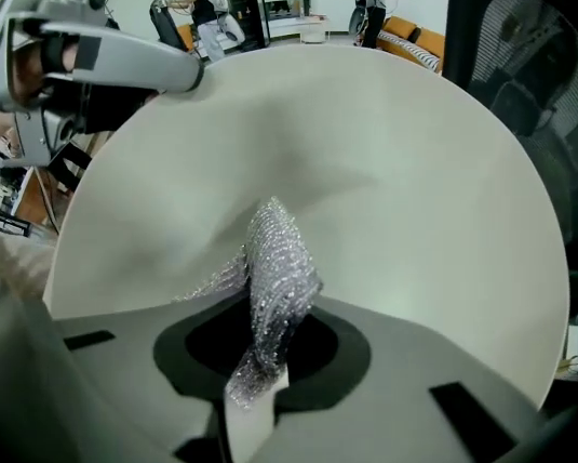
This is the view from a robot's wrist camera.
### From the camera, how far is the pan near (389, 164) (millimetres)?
120 millimetres

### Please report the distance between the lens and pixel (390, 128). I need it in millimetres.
111 millimetres

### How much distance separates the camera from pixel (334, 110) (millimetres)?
106 millimetres

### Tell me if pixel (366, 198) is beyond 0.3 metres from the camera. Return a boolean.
False

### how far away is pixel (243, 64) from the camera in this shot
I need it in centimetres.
7.9 centimetres

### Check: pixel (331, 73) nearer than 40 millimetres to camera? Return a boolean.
False

